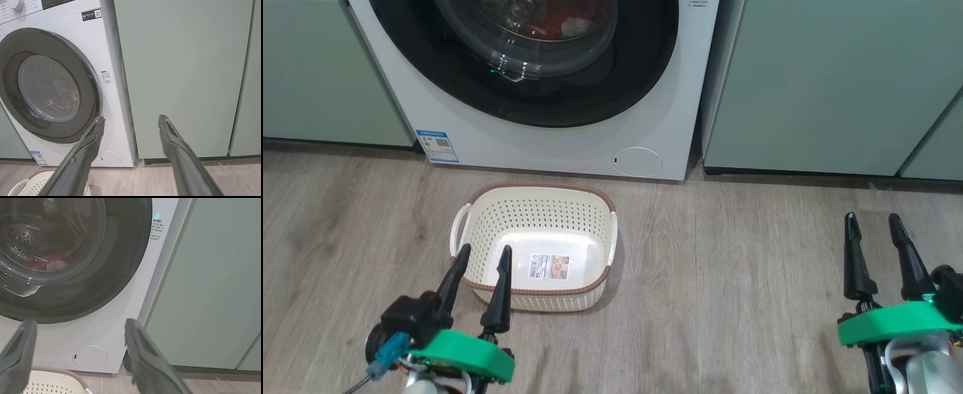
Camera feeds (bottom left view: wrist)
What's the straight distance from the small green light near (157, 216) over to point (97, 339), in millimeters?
388 millimeters.

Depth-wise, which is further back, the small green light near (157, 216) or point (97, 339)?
Point (97, 339).

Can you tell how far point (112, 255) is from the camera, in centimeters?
54.1 centimeters.

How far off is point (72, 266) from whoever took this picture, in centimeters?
56.6 centimeters.

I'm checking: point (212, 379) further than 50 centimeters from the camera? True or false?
True.

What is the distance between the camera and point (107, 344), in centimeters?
71.3 centimeters.

